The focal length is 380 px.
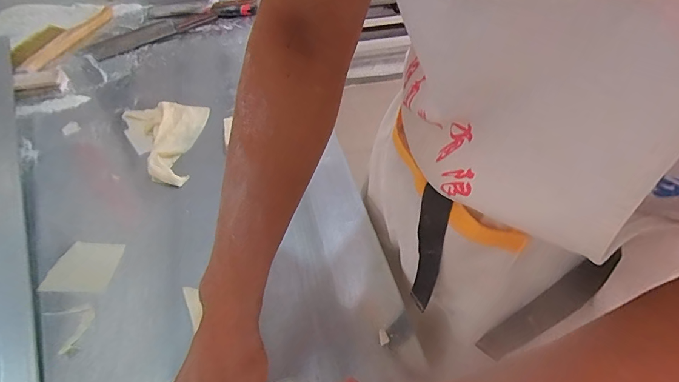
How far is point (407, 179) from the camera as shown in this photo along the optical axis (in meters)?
0.433

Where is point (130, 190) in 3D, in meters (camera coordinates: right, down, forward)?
(-0.348, -0.001, 0.634)

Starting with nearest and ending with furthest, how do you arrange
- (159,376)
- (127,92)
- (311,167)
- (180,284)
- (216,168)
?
(311,167), (159,376), (180,284), (216,168), (127,92)

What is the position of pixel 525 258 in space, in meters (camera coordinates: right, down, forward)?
(0.174, 0.062, 0.357)

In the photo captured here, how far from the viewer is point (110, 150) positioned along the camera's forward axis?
0.719 metres

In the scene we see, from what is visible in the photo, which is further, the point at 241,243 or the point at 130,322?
the point at 130,322

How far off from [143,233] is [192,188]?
0.104m

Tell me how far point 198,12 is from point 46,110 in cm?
52.6

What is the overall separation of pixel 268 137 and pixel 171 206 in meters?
0.364

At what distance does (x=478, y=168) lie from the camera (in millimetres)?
264

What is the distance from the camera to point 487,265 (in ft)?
1.266

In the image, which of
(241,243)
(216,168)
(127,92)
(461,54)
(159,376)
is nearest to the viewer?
(461,54)

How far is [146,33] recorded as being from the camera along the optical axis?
3.442 feet

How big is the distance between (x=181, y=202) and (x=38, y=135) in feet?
1.117

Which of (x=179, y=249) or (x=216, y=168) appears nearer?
(x=179, y=249)

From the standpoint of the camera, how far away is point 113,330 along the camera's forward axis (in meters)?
0.479

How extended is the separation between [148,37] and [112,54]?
12.2 cm

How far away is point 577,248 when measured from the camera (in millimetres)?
208

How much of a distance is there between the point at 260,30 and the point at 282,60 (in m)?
0.033

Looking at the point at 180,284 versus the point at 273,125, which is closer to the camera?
the point at 273,125

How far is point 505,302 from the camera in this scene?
15.85 inches

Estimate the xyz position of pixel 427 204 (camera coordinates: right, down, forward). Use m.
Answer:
(0.090, 0.014, 0.388)

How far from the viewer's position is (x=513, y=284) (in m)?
0.382
